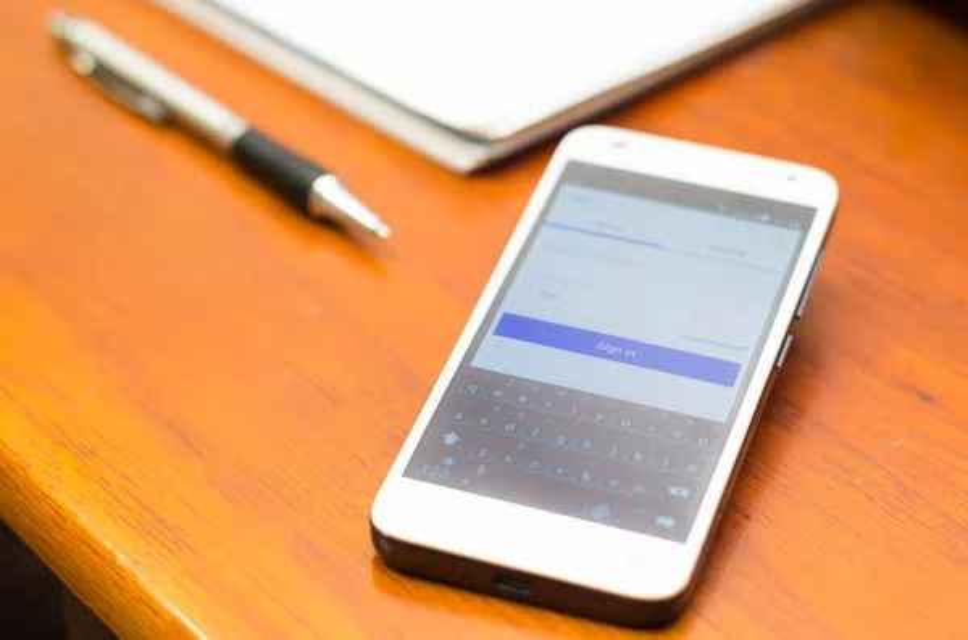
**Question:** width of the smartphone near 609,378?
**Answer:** About 6.9 cm

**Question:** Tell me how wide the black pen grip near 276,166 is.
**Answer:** About 1.1 cm

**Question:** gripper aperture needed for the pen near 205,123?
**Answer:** About 1.1 cm

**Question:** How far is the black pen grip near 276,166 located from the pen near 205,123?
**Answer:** About 3.1 cm

